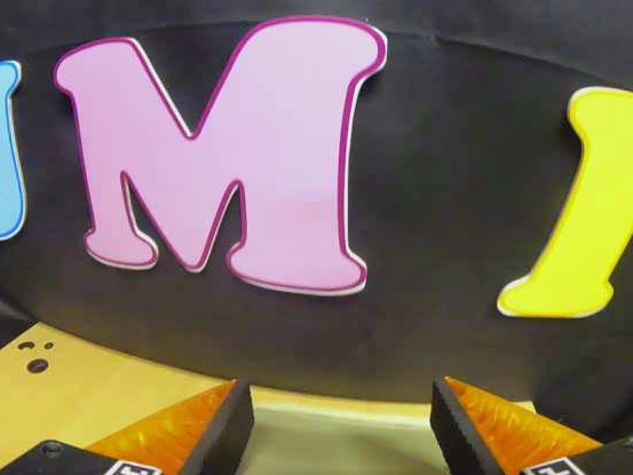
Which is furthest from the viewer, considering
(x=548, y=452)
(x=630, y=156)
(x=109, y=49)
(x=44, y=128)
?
(x=44, y=128)

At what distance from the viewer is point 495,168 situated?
287 millimetres

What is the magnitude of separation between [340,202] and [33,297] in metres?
0.666

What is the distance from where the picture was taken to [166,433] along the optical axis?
96mm

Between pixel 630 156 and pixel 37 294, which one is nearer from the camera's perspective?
pixel 630 156

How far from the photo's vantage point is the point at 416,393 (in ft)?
1.591

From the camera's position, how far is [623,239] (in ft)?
0.944

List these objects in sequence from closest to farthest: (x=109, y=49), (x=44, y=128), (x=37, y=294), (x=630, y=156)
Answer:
1. (x=630, y=156)
2. (x=109, y=49)
3. (x=44, y=128)
4. (x=37, y=294)

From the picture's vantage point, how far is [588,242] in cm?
29.9

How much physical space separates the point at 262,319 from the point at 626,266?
17.35 inches

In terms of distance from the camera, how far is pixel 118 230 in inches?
15.32

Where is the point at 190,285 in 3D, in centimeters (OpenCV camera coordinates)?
(-15.2, 6.6, 42.4)

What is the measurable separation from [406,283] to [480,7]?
304 millimetres

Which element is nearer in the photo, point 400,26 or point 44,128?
point 400,26

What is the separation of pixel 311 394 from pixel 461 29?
580 mm

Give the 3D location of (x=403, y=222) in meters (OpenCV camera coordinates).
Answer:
(0.079, -0.015, 0.331)

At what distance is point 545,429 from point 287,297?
0.335 meters

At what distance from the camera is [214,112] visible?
0.300 meters

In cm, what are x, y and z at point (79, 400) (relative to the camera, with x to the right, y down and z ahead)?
(-45.3, 34.7, 52.2)

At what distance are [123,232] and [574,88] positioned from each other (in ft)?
1.609

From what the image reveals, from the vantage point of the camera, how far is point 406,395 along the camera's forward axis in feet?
1.618

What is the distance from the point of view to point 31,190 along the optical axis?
1.250 ft
